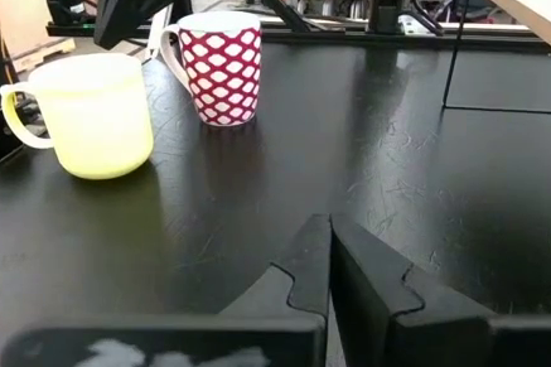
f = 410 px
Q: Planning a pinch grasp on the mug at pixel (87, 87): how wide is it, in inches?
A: That'd be about 4.9 in.
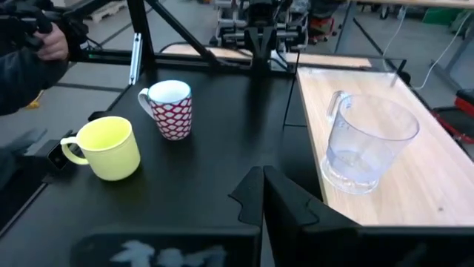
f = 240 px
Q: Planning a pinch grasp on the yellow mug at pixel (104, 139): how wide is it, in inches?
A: That'd be about 5.0 in.
